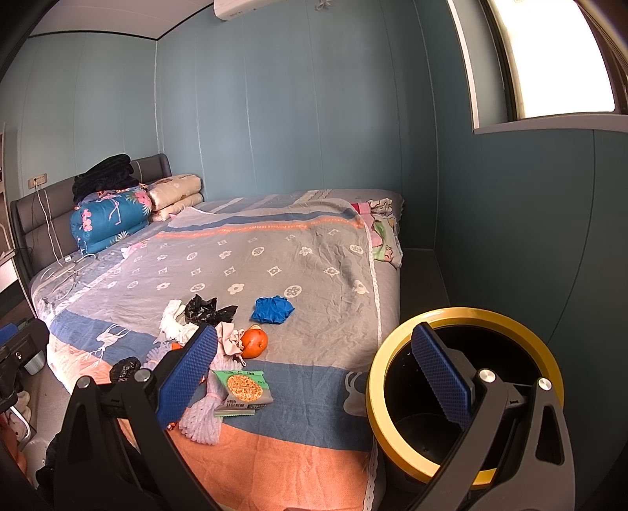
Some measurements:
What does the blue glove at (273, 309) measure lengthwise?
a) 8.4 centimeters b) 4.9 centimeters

a)

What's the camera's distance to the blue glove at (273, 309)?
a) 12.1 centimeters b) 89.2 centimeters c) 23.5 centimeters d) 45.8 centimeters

d)

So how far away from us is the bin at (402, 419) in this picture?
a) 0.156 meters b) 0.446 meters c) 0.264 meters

c)

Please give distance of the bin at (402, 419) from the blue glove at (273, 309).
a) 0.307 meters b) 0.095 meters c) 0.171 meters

a)

